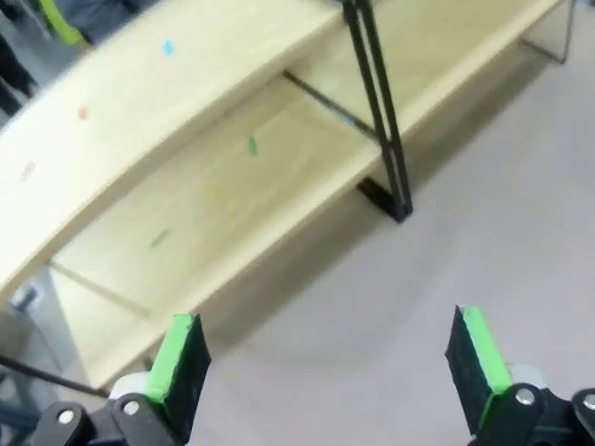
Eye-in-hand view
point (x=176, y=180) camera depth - 51 centimeters.
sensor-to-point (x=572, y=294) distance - 45 centimeters.
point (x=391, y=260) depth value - 55 centimeters.
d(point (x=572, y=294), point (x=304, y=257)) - 35 centimeters.
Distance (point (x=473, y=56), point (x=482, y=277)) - 27 centimeters.
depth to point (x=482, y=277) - 50 centimeters.
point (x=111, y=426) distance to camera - 9 centimeters.
